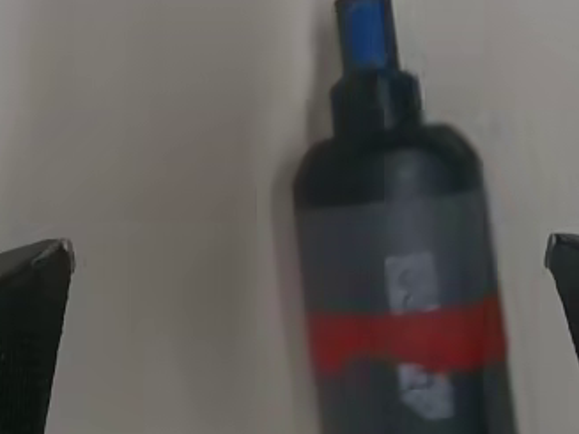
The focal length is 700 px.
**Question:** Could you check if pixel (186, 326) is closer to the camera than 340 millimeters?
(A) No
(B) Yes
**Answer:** (B)

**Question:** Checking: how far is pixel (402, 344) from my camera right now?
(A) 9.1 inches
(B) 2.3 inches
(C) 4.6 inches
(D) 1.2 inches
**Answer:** (C)

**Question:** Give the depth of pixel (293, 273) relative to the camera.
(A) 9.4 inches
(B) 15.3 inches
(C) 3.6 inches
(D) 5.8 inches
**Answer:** (D)

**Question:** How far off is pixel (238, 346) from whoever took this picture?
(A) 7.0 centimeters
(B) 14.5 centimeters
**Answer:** (B)

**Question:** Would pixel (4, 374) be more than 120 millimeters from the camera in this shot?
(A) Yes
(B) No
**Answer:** (B)

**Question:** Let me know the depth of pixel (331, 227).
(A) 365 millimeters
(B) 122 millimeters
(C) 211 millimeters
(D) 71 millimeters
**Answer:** (B)

